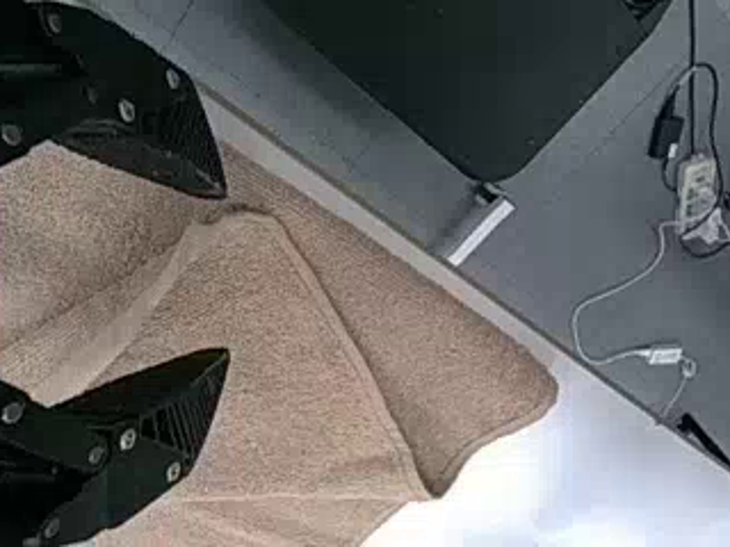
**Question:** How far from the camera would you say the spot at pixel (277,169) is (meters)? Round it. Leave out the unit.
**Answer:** 0.23

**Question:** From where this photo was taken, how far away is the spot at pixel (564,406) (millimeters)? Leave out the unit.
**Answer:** 308

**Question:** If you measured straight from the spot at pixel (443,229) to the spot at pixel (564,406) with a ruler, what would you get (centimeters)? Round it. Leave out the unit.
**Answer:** 86

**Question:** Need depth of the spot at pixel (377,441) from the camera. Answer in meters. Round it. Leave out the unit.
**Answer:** 0.29

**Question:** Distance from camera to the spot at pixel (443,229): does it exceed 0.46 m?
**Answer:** Yep

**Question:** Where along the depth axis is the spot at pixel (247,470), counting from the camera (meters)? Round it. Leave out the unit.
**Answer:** 0.30

